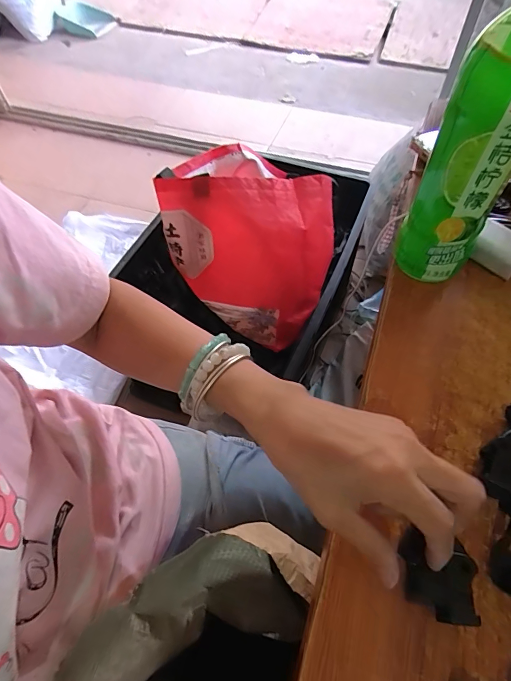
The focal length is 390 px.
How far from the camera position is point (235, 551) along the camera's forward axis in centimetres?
35.8

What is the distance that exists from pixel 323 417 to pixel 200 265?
0.465 metres

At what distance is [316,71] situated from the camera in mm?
2033

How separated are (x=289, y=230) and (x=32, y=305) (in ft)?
1.459

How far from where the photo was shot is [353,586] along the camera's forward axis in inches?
8.68

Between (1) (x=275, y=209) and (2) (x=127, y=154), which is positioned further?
(2) (x=127, y=154)

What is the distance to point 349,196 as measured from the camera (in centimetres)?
91.6

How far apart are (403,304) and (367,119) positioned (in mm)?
1638

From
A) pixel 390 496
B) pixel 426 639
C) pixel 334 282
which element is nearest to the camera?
pixel 390 496

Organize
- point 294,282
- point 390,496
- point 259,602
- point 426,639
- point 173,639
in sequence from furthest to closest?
point 294,282 > point 259,602 > point 173,639 > point 426,639 > point 390,496

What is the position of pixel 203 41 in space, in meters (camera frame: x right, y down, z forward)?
(-0.262, -1.535, 2.163)

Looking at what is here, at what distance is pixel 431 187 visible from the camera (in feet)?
0.998

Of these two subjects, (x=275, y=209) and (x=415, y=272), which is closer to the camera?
(x=415, y=272)

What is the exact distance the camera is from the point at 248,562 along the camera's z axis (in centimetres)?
35.9

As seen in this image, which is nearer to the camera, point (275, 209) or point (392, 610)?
point (392, 610)

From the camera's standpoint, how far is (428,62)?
6.220ft

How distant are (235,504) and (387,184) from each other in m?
0.972

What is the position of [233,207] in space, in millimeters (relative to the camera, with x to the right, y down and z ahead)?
(-30, -188, 579)

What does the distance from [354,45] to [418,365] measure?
227.4 centimetres

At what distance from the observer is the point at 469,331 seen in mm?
329

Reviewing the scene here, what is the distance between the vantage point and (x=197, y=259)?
62.5 cm

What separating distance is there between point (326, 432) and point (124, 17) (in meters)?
2.855

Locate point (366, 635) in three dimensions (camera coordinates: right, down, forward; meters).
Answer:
(0.064, 0.170, 0.208)
